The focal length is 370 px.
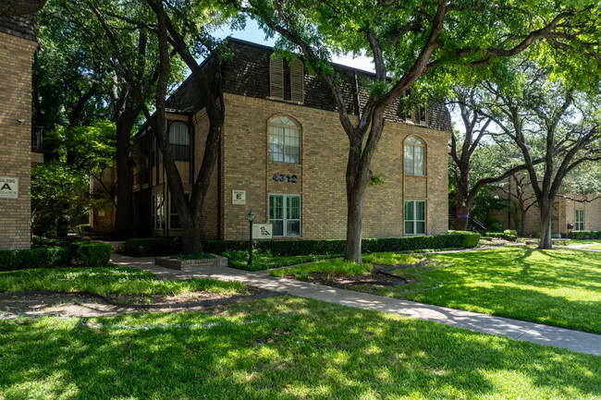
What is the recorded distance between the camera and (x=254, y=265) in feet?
40.0

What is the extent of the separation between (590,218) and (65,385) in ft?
154

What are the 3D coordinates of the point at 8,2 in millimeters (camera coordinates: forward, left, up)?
(6051, 4803, 3258)

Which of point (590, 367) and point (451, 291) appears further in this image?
point (451, 291)

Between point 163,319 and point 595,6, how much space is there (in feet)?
41.7

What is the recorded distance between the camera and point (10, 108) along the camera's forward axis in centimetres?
1114

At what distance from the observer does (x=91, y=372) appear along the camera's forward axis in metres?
3.87

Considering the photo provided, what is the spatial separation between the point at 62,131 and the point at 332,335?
21.5 m

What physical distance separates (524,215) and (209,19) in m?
32.6

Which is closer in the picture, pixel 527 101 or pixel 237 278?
pixel 237 278

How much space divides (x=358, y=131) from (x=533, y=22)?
21.6 feet

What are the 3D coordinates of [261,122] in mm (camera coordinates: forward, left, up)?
(16391, 1753, 3464)

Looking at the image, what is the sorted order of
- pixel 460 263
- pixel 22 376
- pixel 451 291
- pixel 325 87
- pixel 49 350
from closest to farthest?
pixel 22 376 → pixel 49 350 → pixel 451 291 → pixel 460 263 → pixel 325 87

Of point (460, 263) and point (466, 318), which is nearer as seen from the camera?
point (466, 318)

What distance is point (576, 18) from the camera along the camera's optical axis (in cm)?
1077

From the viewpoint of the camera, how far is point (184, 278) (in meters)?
10.2

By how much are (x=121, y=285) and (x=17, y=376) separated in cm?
439

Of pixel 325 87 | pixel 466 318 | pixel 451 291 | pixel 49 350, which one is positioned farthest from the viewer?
pixel 325 87

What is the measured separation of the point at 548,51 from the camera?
13547mm

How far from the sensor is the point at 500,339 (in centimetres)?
518

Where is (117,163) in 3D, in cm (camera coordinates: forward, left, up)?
(2038, 1012, 205)

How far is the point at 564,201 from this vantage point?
3462 centimetres

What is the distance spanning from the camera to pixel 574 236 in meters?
34.3
